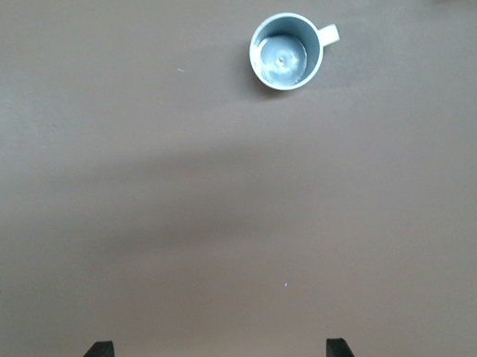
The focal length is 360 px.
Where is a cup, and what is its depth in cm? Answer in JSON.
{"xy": [287, 45], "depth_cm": 47.9}
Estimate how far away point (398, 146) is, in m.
0.53
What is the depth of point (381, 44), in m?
0.48
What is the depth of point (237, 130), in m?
0.53
